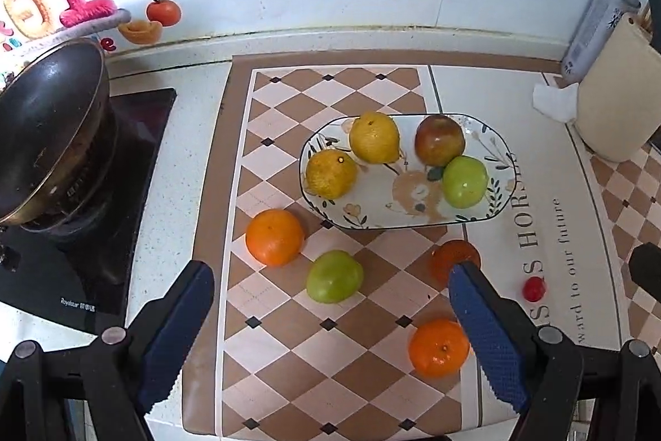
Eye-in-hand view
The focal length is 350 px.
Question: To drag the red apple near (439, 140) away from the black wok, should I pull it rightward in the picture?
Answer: Yes.

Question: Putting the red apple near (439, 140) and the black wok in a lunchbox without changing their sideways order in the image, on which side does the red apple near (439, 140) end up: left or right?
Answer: Right.

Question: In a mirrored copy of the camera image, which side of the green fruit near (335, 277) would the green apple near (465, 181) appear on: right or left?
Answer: Left.

